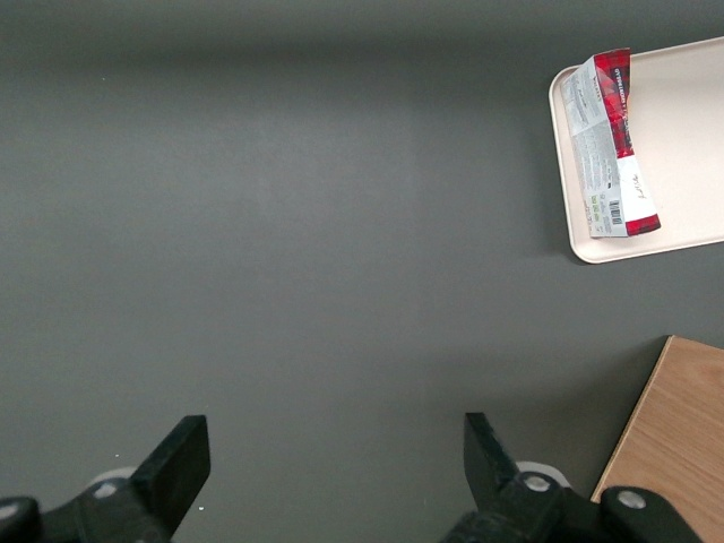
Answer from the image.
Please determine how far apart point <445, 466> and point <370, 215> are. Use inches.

That's roughly 15.0 in.

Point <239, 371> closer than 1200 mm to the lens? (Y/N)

Y

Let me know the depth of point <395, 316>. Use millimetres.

Its depth is about 625 mm.

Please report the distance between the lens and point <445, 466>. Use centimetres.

64.0 cm or so.

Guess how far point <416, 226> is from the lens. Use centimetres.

61.4 cm, roughly.

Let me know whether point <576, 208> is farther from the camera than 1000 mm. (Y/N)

N

